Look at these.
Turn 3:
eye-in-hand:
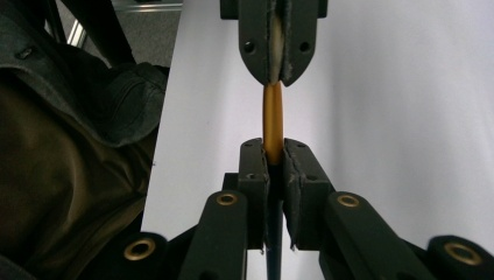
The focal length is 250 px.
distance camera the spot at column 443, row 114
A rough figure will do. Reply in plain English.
Roughly 8 inches from the viewpoint.

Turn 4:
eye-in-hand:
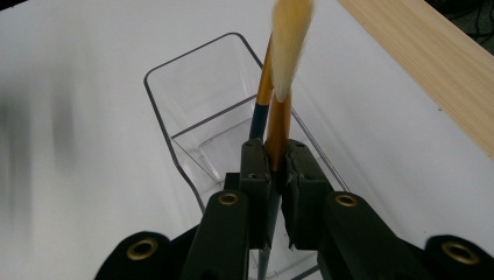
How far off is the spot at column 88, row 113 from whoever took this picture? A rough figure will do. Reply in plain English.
That's 10 inches.

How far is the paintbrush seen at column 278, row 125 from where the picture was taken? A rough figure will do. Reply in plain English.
Estimated at 4 inches.

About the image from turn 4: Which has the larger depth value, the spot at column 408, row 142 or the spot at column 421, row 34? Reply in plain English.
Probably the spot at column 421, row 34.

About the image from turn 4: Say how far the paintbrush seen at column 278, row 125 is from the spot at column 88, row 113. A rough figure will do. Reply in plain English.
Estimated: 10 inches.

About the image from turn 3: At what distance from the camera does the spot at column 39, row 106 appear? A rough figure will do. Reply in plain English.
I'd estimate 11 inches.

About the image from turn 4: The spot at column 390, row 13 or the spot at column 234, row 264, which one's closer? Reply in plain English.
The spot at column 234, row 264 sits closer.

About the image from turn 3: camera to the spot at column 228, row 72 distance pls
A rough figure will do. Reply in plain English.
The spot at column 228, row 72 sits about 9 inches away.

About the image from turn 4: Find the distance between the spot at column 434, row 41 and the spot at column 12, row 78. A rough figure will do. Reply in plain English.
Straight line: 20 inches.

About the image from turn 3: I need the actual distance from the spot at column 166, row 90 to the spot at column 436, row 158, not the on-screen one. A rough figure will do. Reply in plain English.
9 inches or so.

